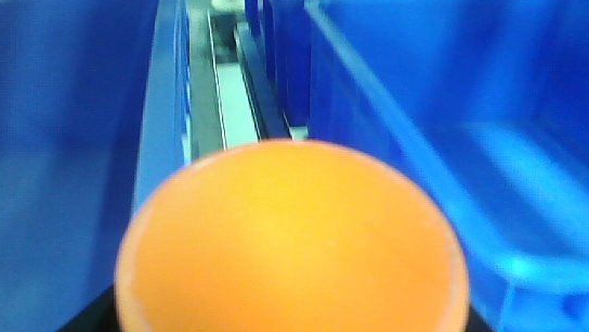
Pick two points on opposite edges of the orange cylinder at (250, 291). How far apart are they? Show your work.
True size: about 4.9 cm
Edges: (115, 291), (468, 291)
Size in the image = 468 - 115 = 353 px
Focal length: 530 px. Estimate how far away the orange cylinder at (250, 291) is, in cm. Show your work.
Depth = focal length * true size / size in the image = 530 * 4.9 / 353 = 7.4 cm
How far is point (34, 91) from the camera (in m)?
0.541
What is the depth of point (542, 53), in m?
0.607
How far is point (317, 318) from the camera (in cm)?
6.9
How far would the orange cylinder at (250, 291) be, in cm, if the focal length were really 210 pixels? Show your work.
Depth = focal length * true size / size in the image = 210 * 4.9 / 353 = 2.9 cm
